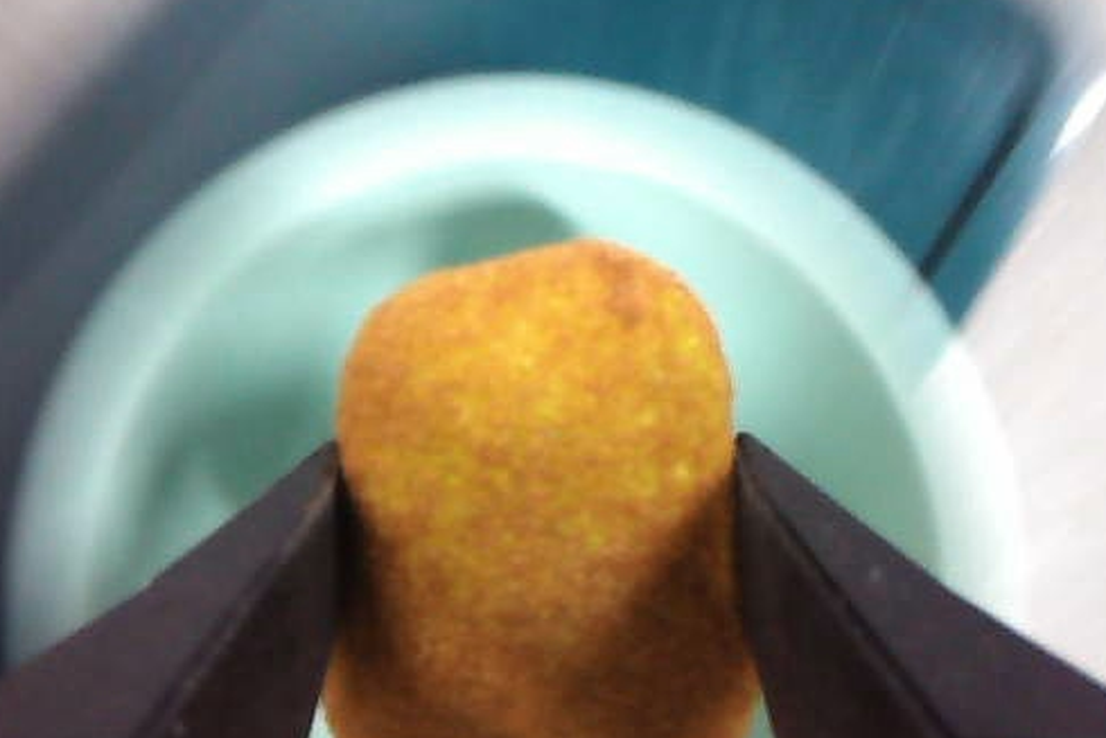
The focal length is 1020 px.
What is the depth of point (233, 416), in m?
0.19
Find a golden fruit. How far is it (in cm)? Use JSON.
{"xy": [540, 517], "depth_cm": 10.1}
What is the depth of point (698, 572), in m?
0.10
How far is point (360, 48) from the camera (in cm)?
20.3
